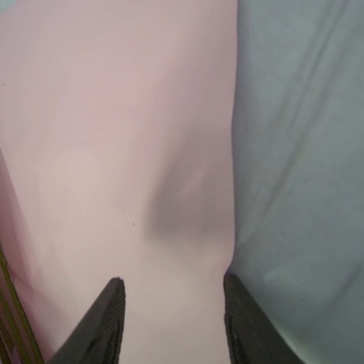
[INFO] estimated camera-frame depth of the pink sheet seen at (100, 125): 5.3 inches.
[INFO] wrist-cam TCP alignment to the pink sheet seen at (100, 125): Left 1.6 inches, then up 1.8 inches.
